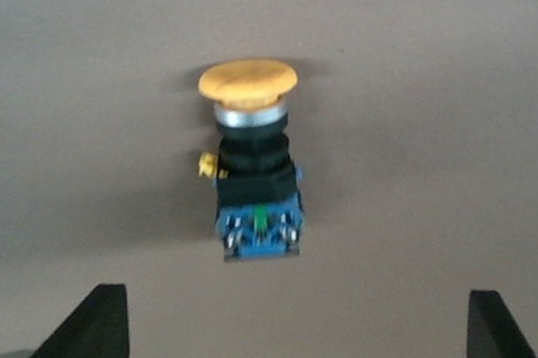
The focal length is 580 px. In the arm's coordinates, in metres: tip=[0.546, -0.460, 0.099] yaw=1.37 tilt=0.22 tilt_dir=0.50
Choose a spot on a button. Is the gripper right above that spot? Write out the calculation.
Button: pixel (251, 173)
Going straight down, the gripper lands at: (283, 209)
Error right in the image ≈ -0.012 m
Error up in the image ≈ 0.016 m
Image right, in the arm's axes = (cos(yaw), sin(yaw)) = (cos(1.37), sin(1.37)) = (0.199, 0.980)
Image up, in the arm's axes = (-sin(yaw), cos(yaw)) = (-0.980, 0.199)
Move = error right × image right + error up × image up = -0.012 × (0.199, 0.980) + 0.016 × (-0.980, 0.199) = (-0.018, -0.009) m
Target = tip + move = (0.546, -0.460) + (-0.018, -0.009) = (0.528, -0.469) m
Length of the move = √((-0.018)² + (-0.009)²) = 0.02012 m
Lined up (within 0.02 m)? 0.02012 ≥ 0.02, so no
